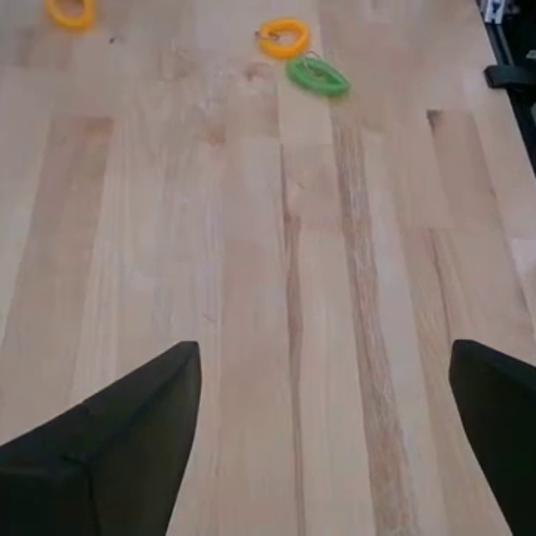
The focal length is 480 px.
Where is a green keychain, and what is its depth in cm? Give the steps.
Position in the image: (313, 75)
Endpoints: (288, 64), (349, 88)
Span in the image = sqrt((349 - 288)**2 + (88 - 64)**2) = 66 px
Real span ~ 6.1 cm
Depth = focal length * real span / span in the image = 480 * 6.1 / 66 = 44.4 cm
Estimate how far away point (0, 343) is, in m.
0.306
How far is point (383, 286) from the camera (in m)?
0.359
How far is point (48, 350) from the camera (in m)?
0.308
